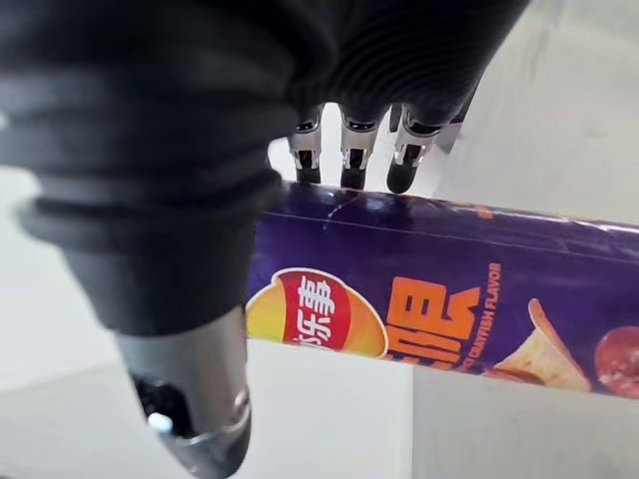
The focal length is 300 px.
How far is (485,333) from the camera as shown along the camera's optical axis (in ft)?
0.36

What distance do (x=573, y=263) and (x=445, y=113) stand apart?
70mm

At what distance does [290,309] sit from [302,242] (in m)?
0.03

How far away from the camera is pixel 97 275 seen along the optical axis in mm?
53

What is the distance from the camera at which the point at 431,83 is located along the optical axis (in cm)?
7.4

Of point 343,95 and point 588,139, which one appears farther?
point 588,139

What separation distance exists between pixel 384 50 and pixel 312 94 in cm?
2.1

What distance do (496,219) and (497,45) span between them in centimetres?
6.8

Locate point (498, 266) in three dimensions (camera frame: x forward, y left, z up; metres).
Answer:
(0.108, -0.067, -0.006)

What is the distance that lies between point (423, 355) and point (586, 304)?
0.06 meters

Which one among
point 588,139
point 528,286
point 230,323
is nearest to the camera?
point 230,323

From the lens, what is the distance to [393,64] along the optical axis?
6.9 cm

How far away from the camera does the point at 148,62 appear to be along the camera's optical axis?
3.9 centimetres

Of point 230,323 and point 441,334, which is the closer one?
point 230,323

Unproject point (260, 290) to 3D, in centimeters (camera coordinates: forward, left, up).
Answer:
(12.0, 2.0, -1.6)

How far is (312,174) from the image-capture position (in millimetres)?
161

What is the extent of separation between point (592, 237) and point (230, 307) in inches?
5.10

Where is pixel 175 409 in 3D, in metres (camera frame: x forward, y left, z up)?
(0.068, 0.030, -0.035)

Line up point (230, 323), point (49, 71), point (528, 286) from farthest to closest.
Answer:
point (528, 286)
point (230, 323)
point (49, 71)

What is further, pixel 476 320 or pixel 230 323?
pixel 476 320

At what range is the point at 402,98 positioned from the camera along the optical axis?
0.08m

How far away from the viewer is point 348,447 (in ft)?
2.00

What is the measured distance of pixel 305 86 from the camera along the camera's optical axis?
0.07 meters
